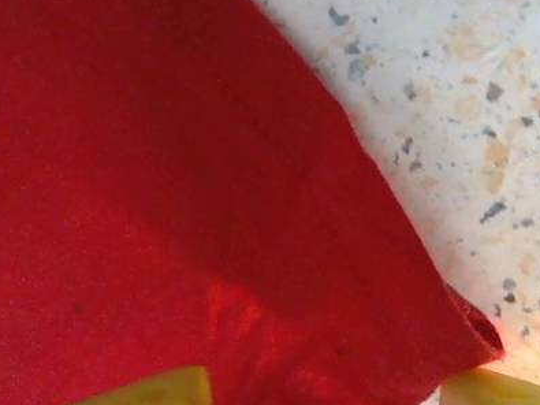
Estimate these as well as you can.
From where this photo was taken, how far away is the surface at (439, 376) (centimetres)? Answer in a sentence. The surface at (439, 376) is at a depth of 9.0 cm.
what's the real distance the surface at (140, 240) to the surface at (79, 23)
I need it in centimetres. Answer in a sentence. As the crow flies, the surface at (140, 240) to the surface at (79, 23) is 3.8 cm.
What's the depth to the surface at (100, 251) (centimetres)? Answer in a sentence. From the lens, the surface at (100, 251) is about 10.5 cm away.
